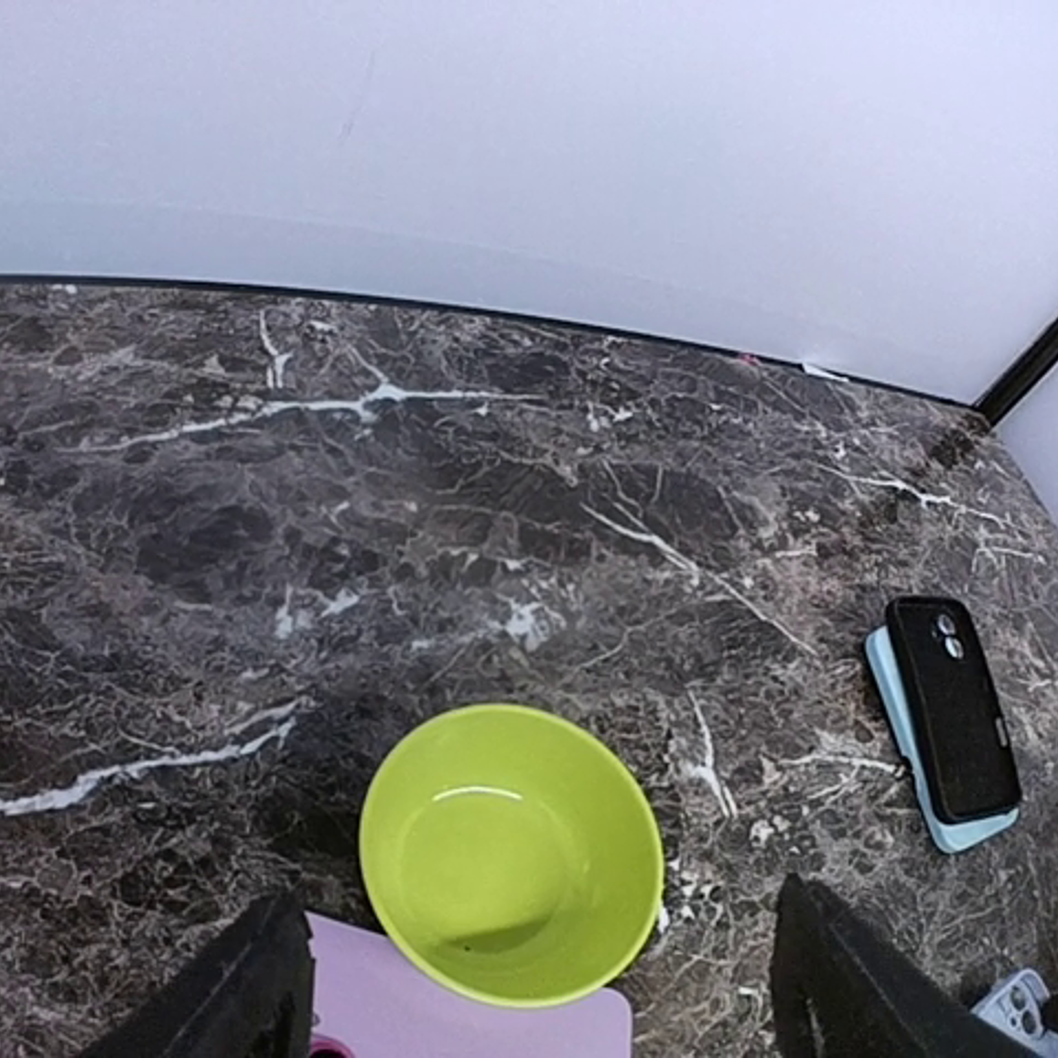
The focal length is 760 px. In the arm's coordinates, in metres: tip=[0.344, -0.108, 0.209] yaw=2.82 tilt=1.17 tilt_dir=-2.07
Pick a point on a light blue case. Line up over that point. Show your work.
Light blue case: pixel (953, 836)
Going straight down, the gripper lands at: (338, 1011)
Offset right in the picture ≈ 0.341 m
Offset up in the picture ≈ 0.089 m
Picture right, in the arm's axes = (cos(yaw), sin(yaw)) = (cos(2.82), sin(2.82)) = (-0.949, 0.316)
Picture up, in the arm's axes = (-sin(yaw), cos(yaw)) = (-0.316, -0.949)
Move = offset right × picture right + offset up × picture up = 0.341 × (-0.949, 0.316) + 0.089 × (-0.316, -0.949) = (-0.352, 0.023) m
Goal = tip + move = (0.344, -0.108) + (-0.352, 0.023) = (-0.008, -0.085) m
Distance to move = √((-0.352)² + 0.023²) = 0.353 m
Lined up before moving (within 0.02 m)? 0.353 ≥ 0.02, so no
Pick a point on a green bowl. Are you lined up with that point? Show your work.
Green bowl: pixel (508, 836)
Going straight down, the gripper lands at: (338, 1011)
Offset right in the picture ≈ 0.062 m
Offset up in the picture ≈ 0.077 m
Picture right, in the arm's axes = (cos(yaw), sin(yaw)) = (cos(2.82), sin(2.82)) = (-0.949, 0.316)
Picture up, in the arm's axes = (-sin(yaw), cos(yaw)) = (-0.316, -0.949)
Move = offset right × picture right + offset up × picture up = 0.062 × (-0.949, 0.316) + 0.077 × (-0.316, -0.949) = (-0.083, -0.053) m
Goal = tip + move = (0.344, -0.108) + (-0.083, -0.053) = (0.261, -0.161) m
Distance to move = √((-0.083)² + (-0.053)²) = 0.098 m
Lined up (within 0.02 m)? 0.098 ≥ 0.02, so no
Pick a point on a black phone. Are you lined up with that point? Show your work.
Black phone: pixel (964, 737)
Going straight down, the gripper lands at: (338, 1011)
Offset right in the picture ≈ 0.357 m
Offset up in the picture ≈ 0.150 m
Picture right, in the arm's axes = (cos(yaw), sin(yaw)) = (cos(2.82), sin(2.82)) = (-0.949, 0.316)
Picture up, in the arm's axes = (-sin(yaw), cos(yaw)) = (-0.316, -0.949)
Move = offset right × picture right + offset up × picture up = 0.357 × (-0.949, 0.316) + 0.150 × (-0.316, -0.949) = (-0.386, -0.030) m
Goal = tip + move = (0.344, -0.108) + (-0.386, -0.030) = (-0.042, -0.138) m
Distance to move = √((-0.386)² + (-0.030)²) = 0.387 m
Lined up (within 0.02 m)? 0.387 ≥ 0.02, so no
